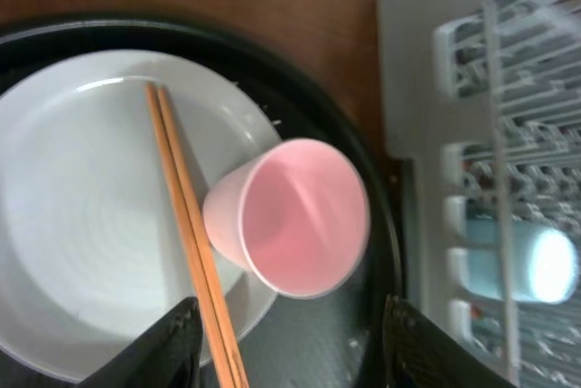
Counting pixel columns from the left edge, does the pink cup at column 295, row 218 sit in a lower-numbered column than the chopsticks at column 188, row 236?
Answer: no
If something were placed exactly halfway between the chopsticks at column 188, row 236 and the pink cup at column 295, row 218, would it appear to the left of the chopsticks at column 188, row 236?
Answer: no
